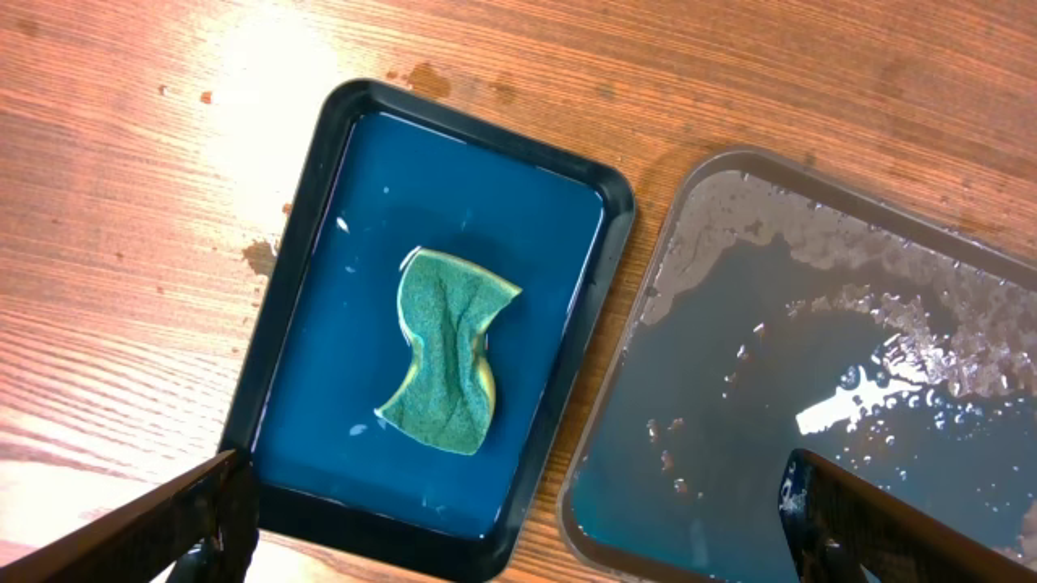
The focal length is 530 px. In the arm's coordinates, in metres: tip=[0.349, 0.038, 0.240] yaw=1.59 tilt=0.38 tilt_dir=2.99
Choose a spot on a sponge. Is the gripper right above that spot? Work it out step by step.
Sponge: at (451, 297)
Spot straight below the gripper: (493, 317)
Offset right in the picture ~ -0.025 m
Offset up in the picture ~ 0.012 m
Picture right, in the arm's axes = (cos(yaw), sin(yaw)) = (cos(1.59), sin(1.59)) = (-0.019, 1.000)
Picture up, in the arm's axes = (-sin(yaw), cos(yaw)) = (-1.000, -0.019)
Move = offset right * picture right + offset up * picture up = -0.025 * (-0.019, 1.000) + 0.012 * (-1.000, -0.019) = (-0.012, -0.025) m
New position = tip + move = (0.349, 0.038) + (-0.012, -0.025) = (0.337, 0.013) m
Length of the move = sqrt((-0.012)**2 + (-0.025)**2) = 0.028 m
Lined up (within 0.02 m)? 0.028 >= 0.02, so no
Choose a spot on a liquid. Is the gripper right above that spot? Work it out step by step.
Liquid: at (433, 193)
Spot straight below the gripper: (493, 317)
Offset right in the picture ~ -0.038 m
Offset up in the picture ~ 0.076 m
Picture right, in the arm's axes = (cos(yaw), sin(yaw)) = (cos(1.59), sin(1.59)) = (-0.019, 1.000)
Picture up, in the arm's axes = (-sin(yaw), cos(yaw)) = (-1.000, -0.019)
Move = offset right * picture right + offset up * picture up = -0.038 * (-0.019, 1.000) + 0.076 * (-1.000, -0.019) = (-0.075, -0.039) m
New position = tip + move = (0.349, 0.038) + (-0.075, -0.039) = (0.274, -0.001) m
Length of the move = sqrt((-0.075)**2 + (-0.039)**2) = 0.085 m
Lined up (within 0.02 m)? 0.085 >= 0.02, so no
